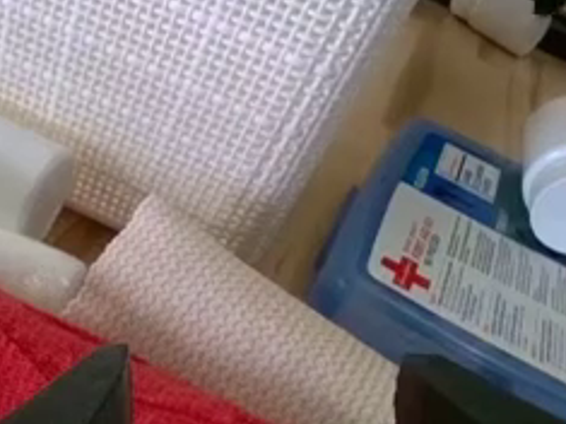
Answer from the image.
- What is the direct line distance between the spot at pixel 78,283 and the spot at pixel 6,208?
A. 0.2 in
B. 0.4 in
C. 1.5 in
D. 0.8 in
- C
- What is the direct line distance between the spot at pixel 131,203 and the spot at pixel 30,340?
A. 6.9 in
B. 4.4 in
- B
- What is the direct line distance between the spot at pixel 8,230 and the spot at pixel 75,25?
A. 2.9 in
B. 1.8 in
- A
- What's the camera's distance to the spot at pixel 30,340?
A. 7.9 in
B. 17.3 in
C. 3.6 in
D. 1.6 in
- A
